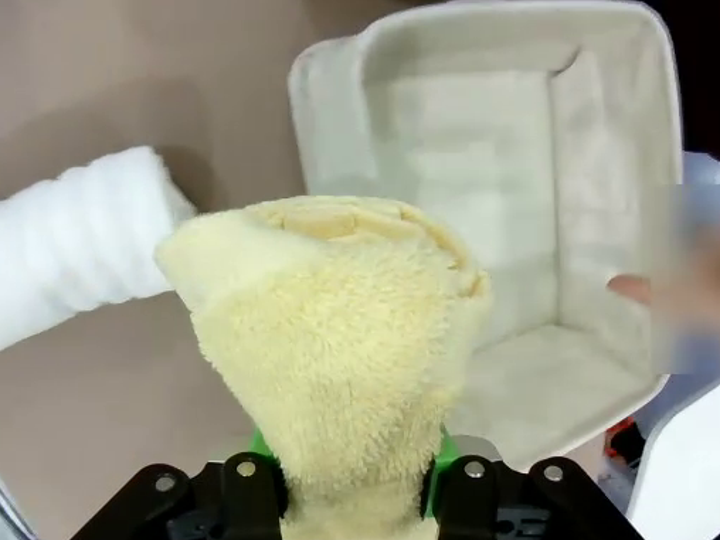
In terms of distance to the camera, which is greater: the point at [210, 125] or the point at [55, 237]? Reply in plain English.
Farther: the point at [210, 125]
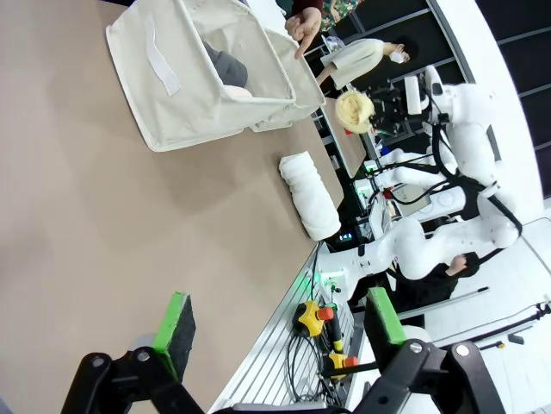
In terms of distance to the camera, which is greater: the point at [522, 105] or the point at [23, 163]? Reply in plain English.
Farther: the point at [522, 105]
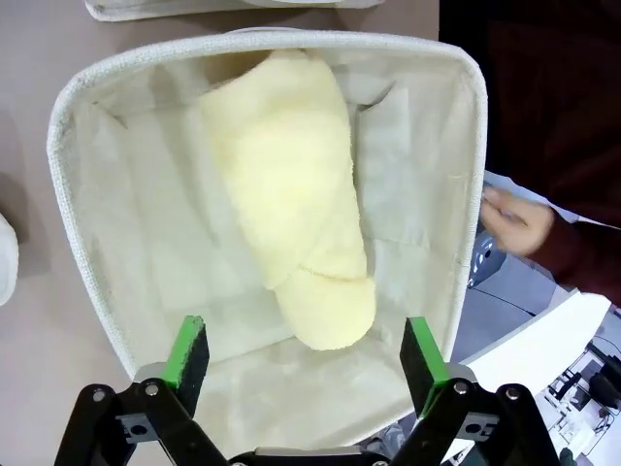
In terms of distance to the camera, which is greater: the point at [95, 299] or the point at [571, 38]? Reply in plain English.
Farther: the point at [571, 38]
